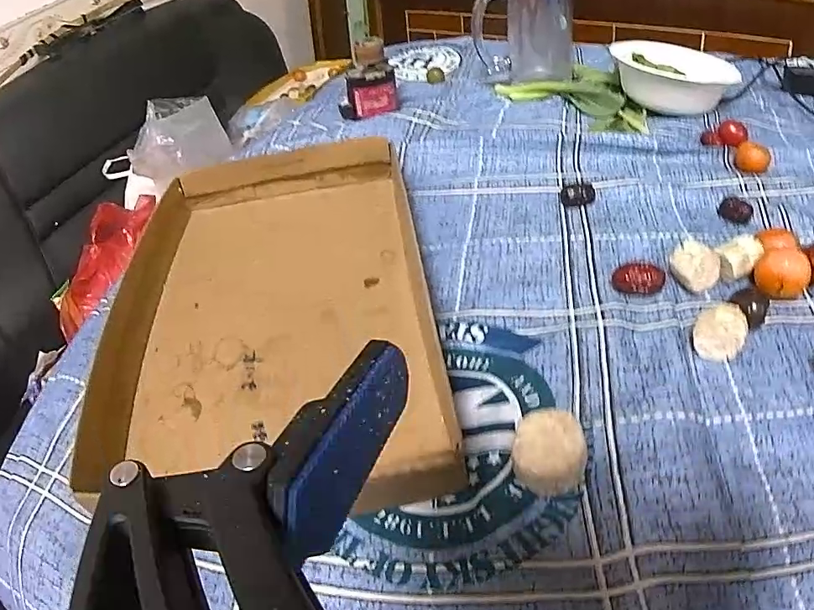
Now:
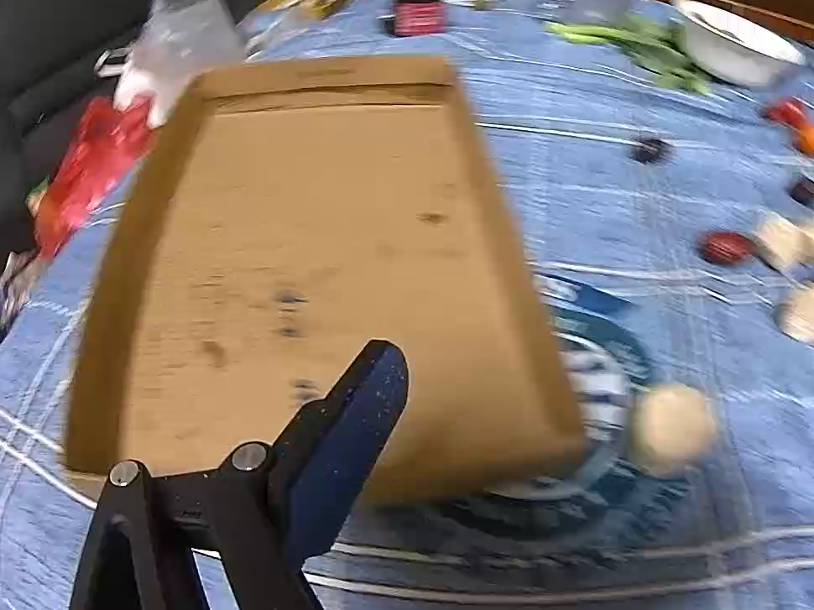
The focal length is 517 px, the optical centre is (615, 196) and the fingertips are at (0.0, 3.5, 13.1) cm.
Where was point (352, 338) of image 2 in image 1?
[298, 388]
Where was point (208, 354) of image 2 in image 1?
[188, 407]
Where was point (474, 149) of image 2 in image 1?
[406, 217]
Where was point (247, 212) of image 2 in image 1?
[220, 292]
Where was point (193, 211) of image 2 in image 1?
[176, 295]
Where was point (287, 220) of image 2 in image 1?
[251, 296]
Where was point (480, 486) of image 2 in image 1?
[393, 503]
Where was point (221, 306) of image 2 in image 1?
[198, 370]
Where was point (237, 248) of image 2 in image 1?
[211, 323]
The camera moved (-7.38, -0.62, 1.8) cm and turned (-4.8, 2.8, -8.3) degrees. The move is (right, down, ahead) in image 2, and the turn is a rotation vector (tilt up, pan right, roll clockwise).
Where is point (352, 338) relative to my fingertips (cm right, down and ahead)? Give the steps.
Match in image 1: (298, 388)
Lens distortion: too large to triangulate
Estimated depth ≈ 20.2 cm
Right of the camera ≈ -11.7 cm
Down from the camera ≈ 6.3 cm
Offset = (right, down, depth) - fingertips = (-11.7, 6.3, 20.2) - (0.0, 3.5, 13.1) = (-11.7, 2.8, 7.1) cm
Would the fingertips close on that exact spot? no
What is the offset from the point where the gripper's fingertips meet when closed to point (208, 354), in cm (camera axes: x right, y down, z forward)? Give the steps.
Match in image 1: (188, 407)
Lens distortion: too large to triangulate
Estimated depth ≈ 16.7 cm
Right of the camera ≈ -17.9 cm
Down from the camera ≈ 7.0 cm
Offset = (right, down, depth) - fingertips = (-17.9, 7.0, 16.7) - (0.0, 3.5, 13.1) = (-17.9, 3.5, 3.6) cm
Would the fingertips close on that exact spot? no
